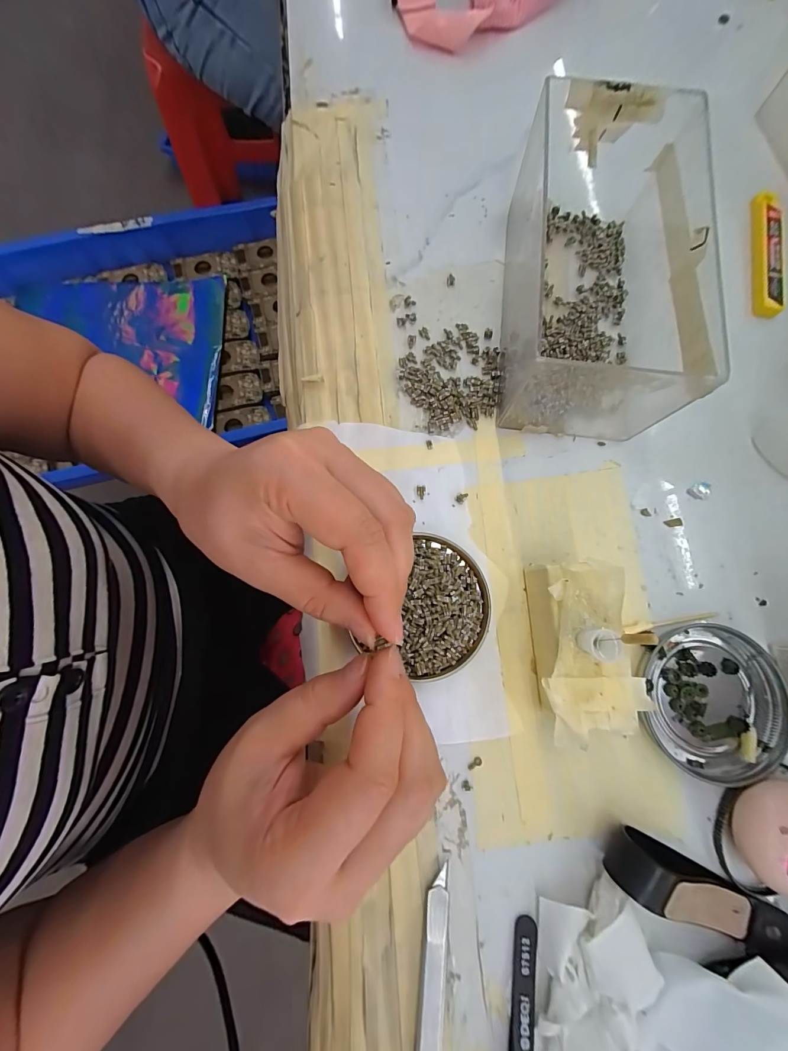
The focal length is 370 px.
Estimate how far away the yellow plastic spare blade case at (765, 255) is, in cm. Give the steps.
Opposite edges: (767, 192), (767, 318)
Actual span: about 9.0 cm
Apparent span = 318 - 192 = 126 px
Distance from the camera = focal length * actual span / apparent span = 370 * 9.0 / 126 = 26.4 cm
